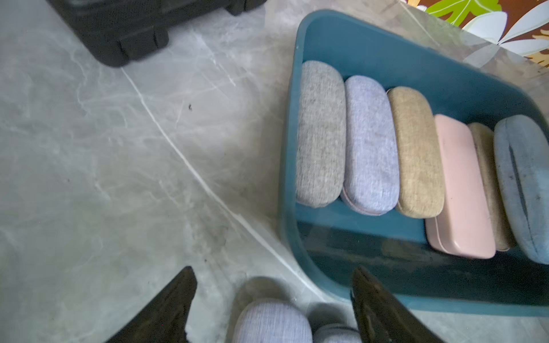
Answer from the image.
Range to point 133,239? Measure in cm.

That's 15.8 centimeters.

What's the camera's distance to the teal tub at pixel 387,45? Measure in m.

Roughly 0.221 meters from the viewpoint.

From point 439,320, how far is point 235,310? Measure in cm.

That's roughly 22.3 centimeters.

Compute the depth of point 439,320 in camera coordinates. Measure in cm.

Around 21.0 centimeters.

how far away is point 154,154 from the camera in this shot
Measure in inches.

It's roughly 7.1 inches from the lens.

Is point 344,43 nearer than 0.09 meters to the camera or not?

no

